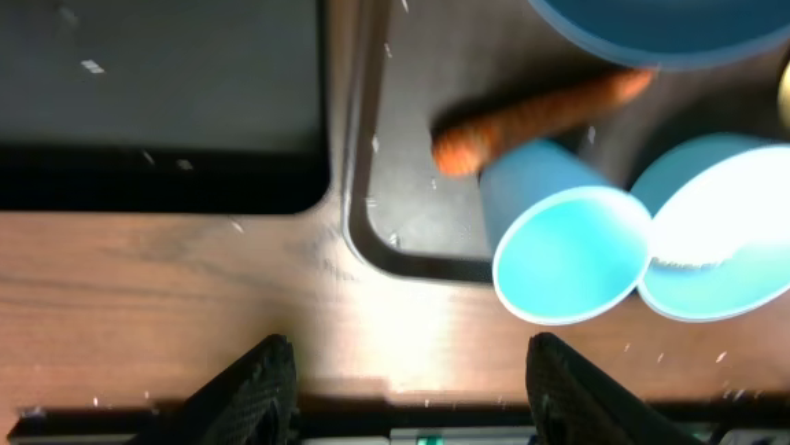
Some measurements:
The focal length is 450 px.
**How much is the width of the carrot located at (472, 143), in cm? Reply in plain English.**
The breadth of the carrot located at (472, 143) is about 2.3 cm.

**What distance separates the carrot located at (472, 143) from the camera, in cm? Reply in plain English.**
The carrot located at (472, 143) appears at a camera distance of 24.2 cm.

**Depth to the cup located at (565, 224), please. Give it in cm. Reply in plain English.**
The cup located at (565, 224) has a depth from the camera of 25.5 cm.

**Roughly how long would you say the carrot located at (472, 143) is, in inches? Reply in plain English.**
The object referred to as the carrot located at (472, 143) is roughly 4.7 in long.

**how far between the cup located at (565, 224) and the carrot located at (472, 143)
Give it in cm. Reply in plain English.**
A string stretched from the cup located at (565, 224) to the carrot located at (472, 143) would measure 7.2 cm.

